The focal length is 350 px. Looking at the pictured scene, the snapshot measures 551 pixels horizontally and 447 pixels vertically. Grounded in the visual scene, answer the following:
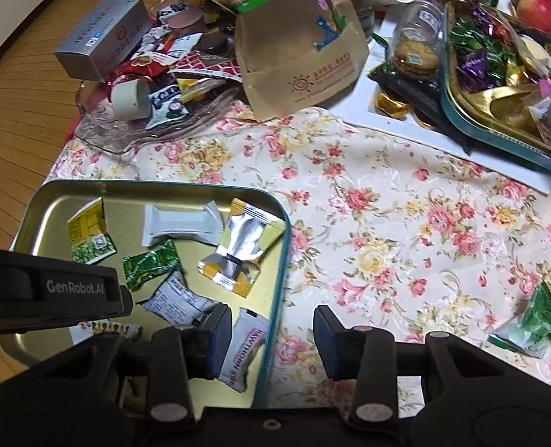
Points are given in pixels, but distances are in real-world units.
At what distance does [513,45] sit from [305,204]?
280mm

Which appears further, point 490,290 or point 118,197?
point 118,197

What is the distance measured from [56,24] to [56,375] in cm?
171.7

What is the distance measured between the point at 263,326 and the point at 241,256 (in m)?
0.059

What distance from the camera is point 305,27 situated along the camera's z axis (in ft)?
0.941

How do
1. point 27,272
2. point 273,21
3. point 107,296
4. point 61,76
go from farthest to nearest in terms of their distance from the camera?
point 61,76 → point 273,21 → point 107,296 → point 27,272

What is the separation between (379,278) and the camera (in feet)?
0.896

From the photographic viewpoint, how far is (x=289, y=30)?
11.21 inches

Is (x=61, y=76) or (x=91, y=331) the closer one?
(x=91, y=331)

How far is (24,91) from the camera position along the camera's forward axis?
3.200ft

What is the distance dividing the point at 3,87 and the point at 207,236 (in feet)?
4.694

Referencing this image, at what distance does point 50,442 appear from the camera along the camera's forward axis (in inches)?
1.58

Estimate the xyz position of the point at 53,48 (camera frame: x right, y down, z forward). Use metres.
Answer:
(-0.883, -0.702, 1.056)

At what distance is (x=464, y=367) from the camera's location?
72mm

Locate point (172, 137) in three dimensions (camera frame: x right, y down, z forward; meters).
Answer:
(-0.103, -0.087, 0.334)

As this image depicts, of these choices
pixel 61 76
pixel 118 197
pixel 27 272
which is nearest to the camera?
pixel 27 272

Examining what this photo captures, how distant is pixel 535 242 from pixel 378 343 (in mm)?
277

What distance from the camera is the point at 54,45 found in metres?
1.069

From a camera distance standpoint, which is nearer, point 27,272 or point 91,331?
point 27,272

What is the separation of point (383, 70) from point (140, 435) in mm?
364

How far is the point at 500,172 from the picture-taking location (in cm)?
27.2

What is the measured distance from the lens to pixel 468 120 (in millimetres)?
255

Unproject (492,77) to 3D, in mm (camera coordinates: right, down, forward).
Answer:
(196, -133, 253)
